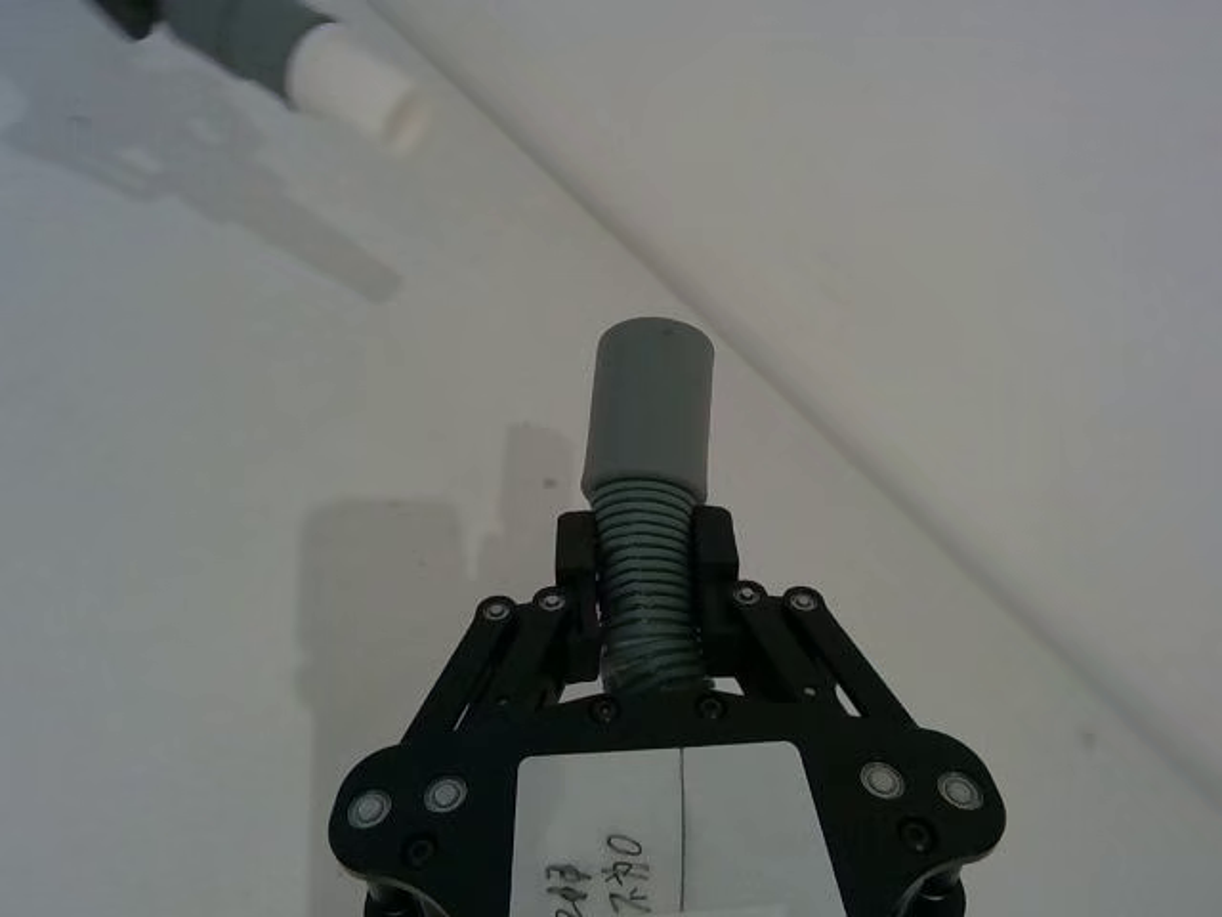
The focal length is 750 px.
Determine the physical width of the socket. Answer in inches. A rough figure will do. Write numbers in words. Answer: One inch.
